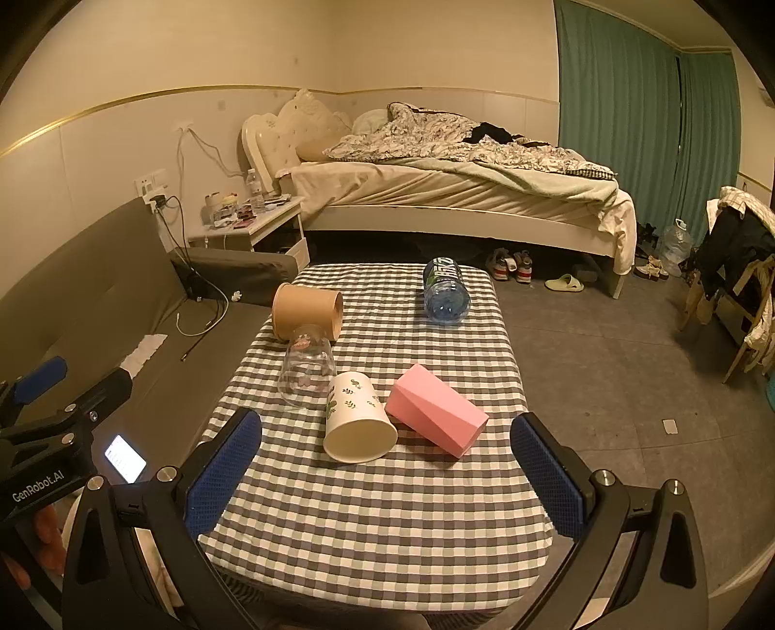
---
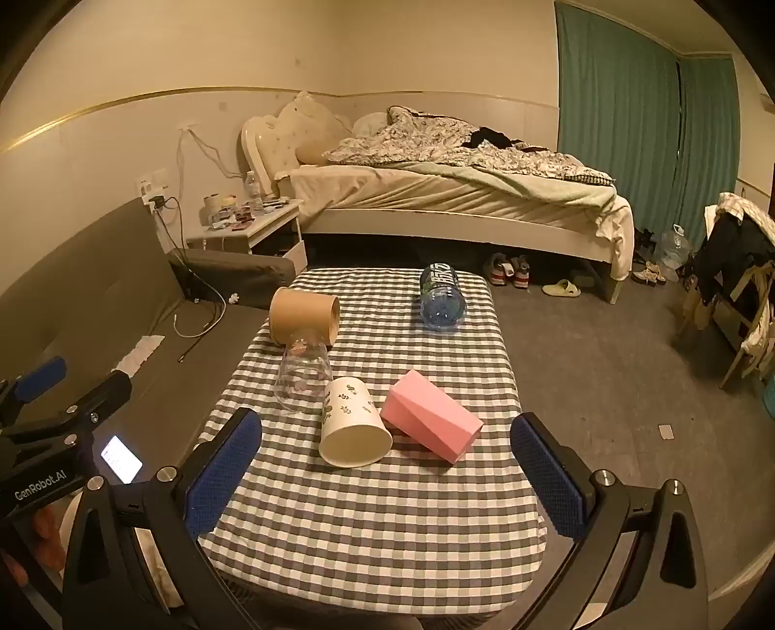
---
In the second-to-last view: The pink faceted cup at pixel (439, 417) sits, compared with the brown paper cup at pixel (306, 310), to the right in the photo.
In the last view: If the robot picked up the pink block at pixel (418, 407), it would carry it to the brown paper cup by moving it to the left in the frame.
